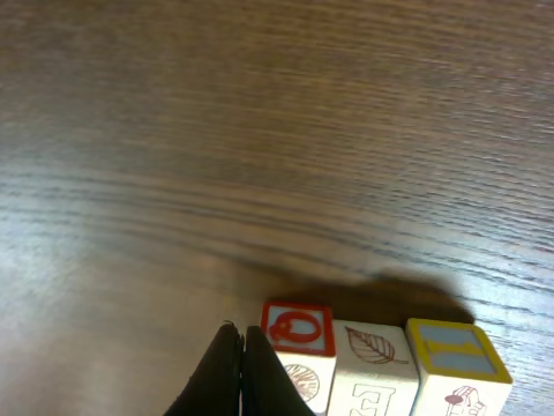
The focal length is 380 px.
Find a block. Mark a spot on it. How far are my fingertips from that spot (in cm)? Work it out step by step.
Where the fingertips would meet: pixel (238, 344), depth ≈ 9.5 cm
Block: pixel (466, 379), depth ≈ 13.2 cm
Forward = object depth − fingertip depth = 13.2 − 9.5 = 3.7 cm
Right of the fingertips ≈ 8.1 cm
Down from the fingertips ≈ 2.7 cm
Total distance = √(forward² + right² + down²) = √(3.7² + 8.1² + 2.7²) = 9.3 cm
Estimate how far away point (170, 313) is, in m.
0.178
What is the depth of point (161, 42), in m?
0.130
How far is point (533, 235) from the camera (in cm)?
13.7
